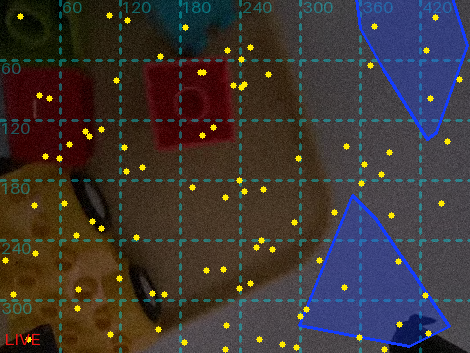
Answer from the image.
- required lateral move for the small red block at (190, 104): Left.
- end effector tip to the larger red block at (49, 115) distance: 0.098 metres.
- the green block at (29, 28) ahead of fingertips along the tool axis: 0.066 metres.
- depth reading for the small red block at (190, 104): 0.134 metres.
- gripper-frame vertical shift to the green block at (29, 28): 0.079 metres up.
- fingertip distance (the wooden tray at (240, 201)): 0.088 metres.
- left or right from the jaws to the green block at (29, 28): Left.
